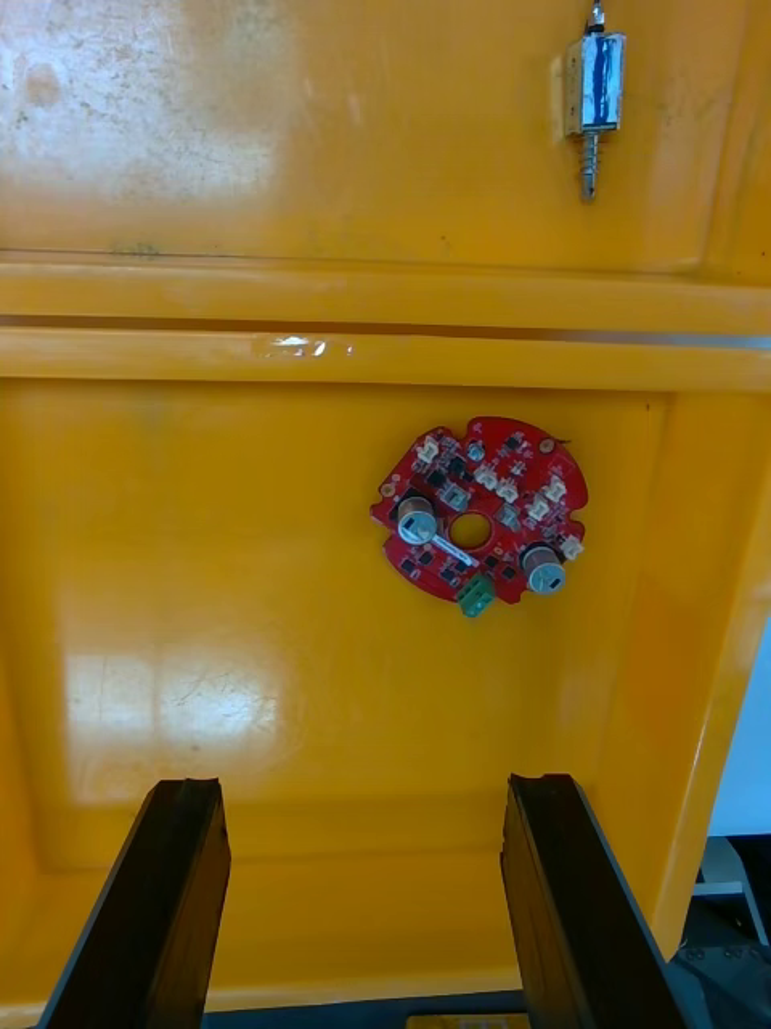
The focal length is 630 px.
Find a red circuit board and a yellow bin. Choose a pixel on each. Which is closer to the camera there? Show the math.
Red circuit board: pixel (537, 467), depth ≈ 26.8 cm
Yellow bin: pixel (217, 295), depth ≈ 19.2 cm
Depths: 19.2 < 26.8
Answer: yellow bin
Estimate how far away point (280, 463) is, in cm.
27.1
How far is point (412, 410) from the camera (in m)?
0.27
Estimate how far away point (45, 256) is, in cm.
23.7
